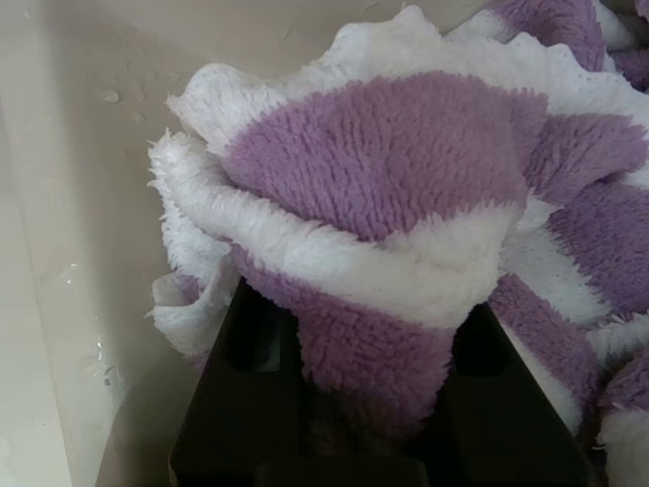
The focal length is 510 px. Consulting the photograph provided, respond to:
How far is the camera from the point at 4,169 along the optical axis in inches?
7.53

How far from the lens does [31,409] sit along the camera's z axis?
7.15 inches

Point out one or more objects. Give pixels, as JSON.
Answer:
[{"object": "purple-and-white striped terry towel", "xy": [390, 160]}]

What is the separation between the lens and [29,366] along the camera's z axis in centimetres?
18.4

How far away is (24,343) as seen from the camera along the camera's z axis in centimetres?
18.5

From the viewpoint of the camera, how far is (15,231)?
0.188 m

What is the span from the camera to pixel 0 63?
19.0cm

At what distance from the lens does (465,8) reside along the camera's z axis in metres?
0.162

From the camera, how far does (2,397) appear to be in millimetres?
186
